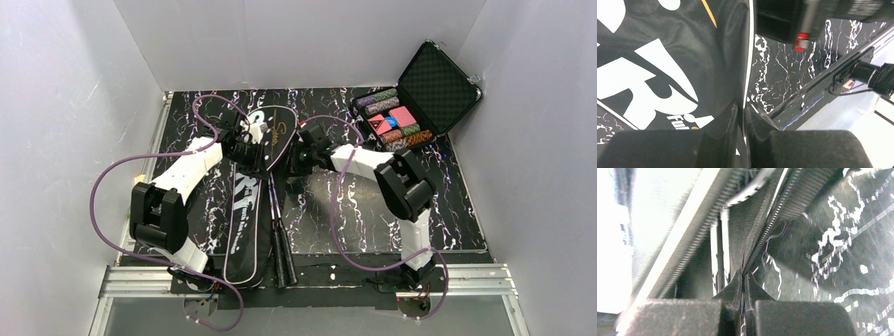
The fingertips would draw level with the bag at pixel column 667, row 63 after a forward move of 7.1 cm.
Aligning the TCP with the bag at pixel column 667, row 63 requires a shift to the left.
